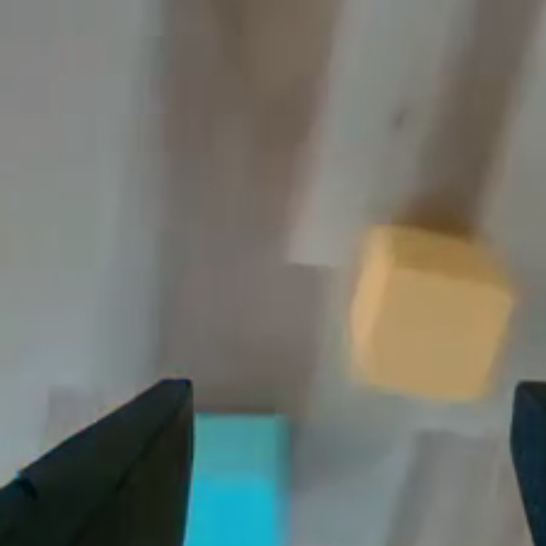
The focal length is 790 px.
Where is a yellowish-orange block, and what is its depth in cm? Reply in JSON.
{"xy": [431, 310], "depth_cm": 17.1}
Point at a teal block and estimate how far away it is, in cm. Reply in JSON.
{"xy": [237, 494], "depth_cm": 18.5}
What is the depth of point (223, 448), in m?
0.198
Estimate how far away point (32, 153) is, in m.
0.190
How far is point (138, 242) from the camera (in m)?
0.198
